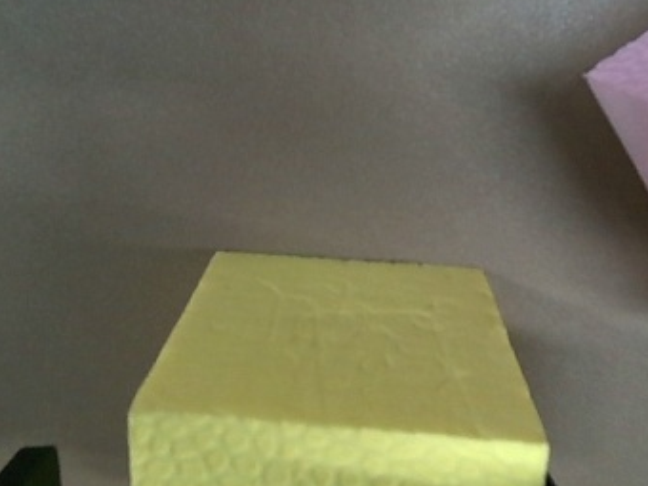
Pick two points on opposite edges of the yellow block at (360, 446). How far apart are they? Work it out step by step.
True size ~ 5.7 cm
Edges: (128, 446), (547, 446)
Size in the image = 547 - 128 = 419 px
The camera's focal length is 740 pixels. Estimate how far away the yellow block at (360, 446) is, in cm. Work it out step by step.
Depth = focal length * true size / size in the image = 740 * 5.7 / 419 = 10.1 cm
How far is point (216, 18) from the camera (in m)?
0.148
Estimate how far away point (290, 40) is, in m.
0.149
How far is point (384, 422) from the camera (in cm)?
10.1
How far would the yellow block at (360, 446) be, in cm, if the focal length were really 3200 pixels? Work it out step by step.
Depth = focal length * true size / size in the image = 3200 * 5.7 / 419 = 43.5 cm
